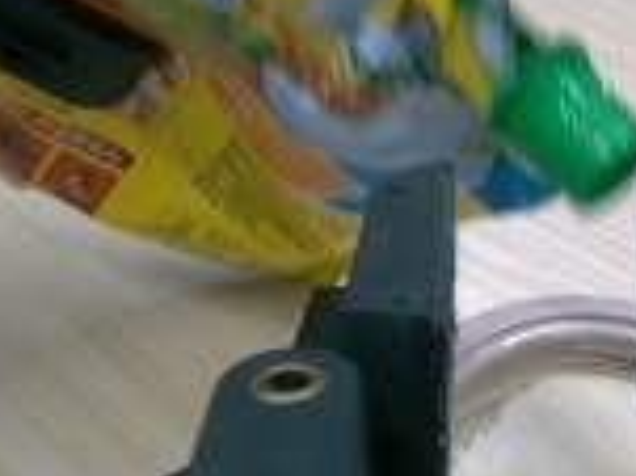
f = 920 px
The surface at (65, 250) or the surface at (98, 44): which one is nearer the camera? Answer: Looks like the surface at (98, 44).
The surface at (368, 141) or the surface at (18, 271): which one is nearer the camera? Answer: Looks like the surface at (368, 141).
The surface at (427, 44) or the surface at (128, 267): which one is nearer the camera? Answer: Looks like the surface at (427, 44).
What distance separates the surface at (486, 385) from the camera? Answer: 160 mm from the camera.
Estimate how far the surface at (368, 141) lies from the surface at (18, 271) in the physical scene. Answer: About 173 mm apart.
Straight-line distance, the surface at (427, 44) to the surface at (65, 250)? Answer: Best guess: 194 mm.
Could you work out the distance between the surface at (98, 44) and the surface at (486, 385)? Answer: About 113 mm.
